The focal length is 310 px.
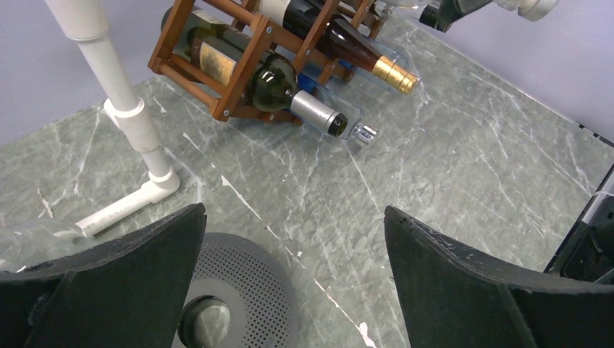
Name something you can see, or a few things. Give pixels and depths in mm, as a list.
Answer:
- grey perforated round disc (240, 291): 346 mm
- wine rack (240, 72): 345 mm
- silver cap (313, 110): 373 mm

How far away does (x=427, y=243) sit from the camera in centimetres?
9.7

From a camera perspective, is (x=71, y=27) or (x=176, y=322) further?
(x=71, y=27)

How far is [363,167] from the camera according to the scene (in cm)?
52.6

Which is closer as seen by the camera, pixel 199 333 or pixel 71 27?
pixel 71 27

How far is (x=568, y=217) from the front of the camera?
1.648 feet

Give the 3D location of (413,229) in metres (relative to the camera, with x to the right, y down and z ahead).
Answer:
(0.038, 0.019, 0.110)

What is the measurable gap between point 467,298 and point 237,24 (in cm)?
48.6

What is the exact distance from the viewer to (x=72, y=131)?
0.524 m

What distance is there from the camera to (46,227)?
28.5 centimetres

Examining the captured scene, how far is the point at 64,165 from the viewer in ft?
1.602

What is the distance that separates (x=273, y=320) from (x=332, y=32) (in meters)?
0.398

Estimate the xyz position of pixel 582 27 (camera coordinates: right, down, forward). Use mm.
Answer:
(513, -276, 575)

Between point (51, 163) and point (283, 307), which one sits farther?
point (51, 163)

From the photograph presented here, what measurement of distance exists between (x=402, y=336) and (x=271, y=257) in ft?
0.646

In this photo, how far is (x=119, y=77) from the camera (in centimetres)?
29.8

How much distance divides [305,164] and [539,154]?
435 millimetres

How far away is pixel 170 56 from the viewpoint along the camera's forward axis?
1.329ft
